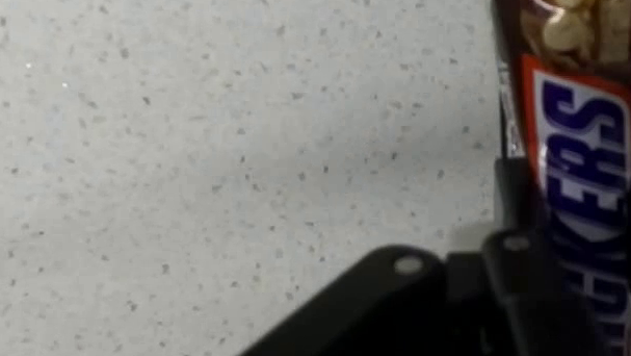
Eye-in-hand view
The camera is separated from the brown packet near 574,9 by 0.133 meters.
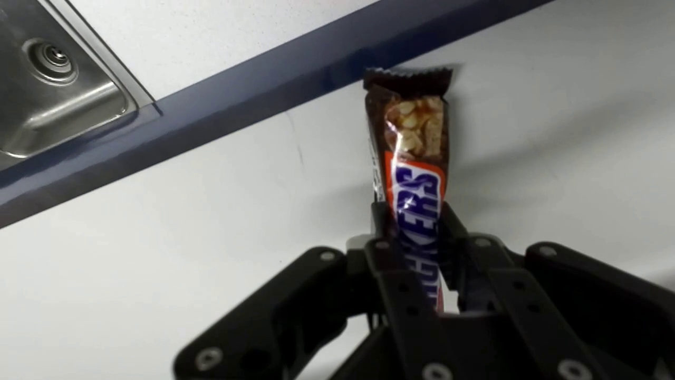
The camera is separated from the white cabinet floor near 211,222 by 0.195 meters.
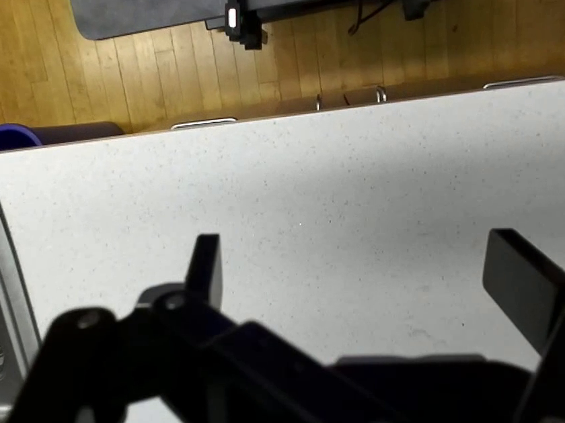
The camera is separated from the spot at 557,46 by 1.308 meters.
